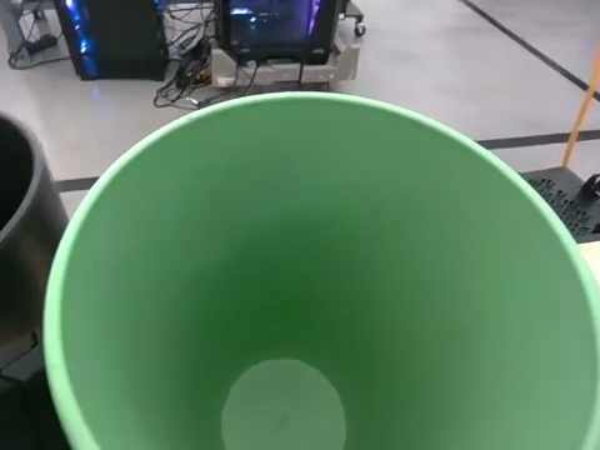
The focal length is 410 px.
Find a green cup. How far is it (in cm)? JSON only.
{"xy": [403, 311], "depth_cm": 11.2}
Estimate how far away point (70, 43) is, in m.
1.821
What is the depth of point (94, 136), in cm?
164.8
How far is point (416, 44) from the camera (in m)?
2.512
